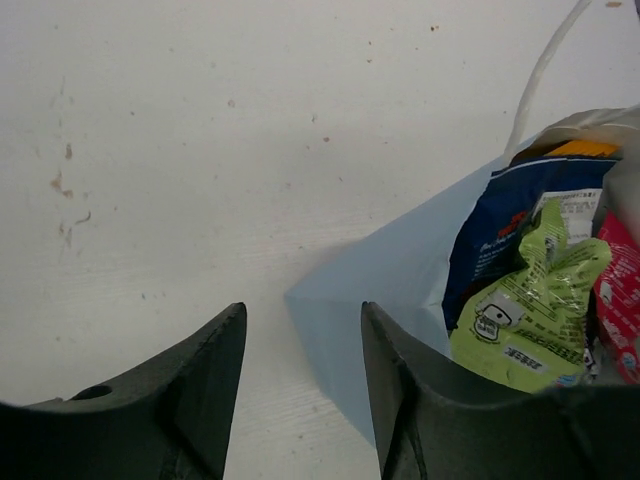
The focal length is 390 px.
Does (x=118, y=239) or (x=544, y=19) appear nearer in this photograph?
(x=118, y=239)

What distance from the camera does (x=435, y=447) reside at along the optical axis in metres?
0.061

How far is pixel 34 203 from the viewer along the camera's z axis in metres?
0.351

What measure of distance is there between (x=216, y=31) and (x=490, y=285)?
15.41 inches

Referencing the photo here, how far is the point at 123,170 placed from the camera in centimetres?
37.4

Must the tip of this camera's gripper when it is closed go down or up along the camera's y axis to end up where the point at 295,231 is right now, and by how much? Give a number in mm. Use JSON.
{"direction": "up", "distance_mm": 37}

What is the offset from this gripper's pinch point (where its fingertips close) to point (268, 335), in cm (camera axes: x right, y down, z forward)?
(-5.0, 6.7, 23.9)

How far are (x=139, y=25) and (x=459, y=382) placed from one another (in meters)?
0.463

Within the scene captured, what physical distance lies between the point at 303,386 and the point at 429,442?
1.134 feet

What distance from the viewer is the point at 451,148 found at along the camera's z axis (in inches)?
18.60

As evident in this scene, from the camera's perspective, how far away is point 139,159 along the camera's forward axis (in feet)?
1.244

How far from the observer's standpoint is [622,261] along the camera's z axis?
22.7 cm

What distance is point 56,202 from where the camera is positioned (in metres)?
0.355

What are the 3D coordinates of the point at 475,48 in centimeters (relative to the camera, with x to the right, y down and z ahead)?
(19.4, -25.4, 50.3)

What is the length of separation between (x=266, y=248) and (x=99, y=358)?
0.594 feet

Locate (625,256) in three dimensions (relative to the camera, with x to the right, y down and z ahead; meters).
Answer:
(0.176, 0.008, 0.227)

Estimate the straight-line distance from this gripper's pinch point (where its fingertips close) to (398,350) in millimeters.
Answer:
58

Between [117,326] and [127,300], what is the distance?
0.081 ft

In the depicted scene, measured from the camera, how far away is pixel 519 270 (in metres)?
0.192

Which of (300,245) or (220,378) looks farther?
(300,245)

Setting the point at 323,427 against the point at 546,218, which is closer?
the point at 546,218

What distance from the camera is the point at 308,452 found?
1.252 ft

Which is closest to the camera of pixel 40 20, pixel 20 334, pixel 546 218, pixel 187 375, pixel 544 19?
pixel 187 375

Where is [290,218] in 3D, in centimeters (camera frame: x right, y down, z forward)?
(-3.8, -2.6, 40.9)

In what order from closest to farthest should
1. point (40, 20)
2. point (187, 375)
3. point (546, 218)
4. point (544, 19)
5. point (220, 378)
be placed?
point (187, 375)
point (220, 378)
point (546, 218)
point (40, 20)
point (544, 19)

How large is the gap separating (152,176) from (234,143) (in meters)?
0.088

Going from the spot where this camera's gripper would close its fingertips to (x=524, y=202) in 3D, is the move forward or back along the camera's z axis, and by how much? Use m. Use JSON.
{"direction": "forward", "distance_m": 0.046}
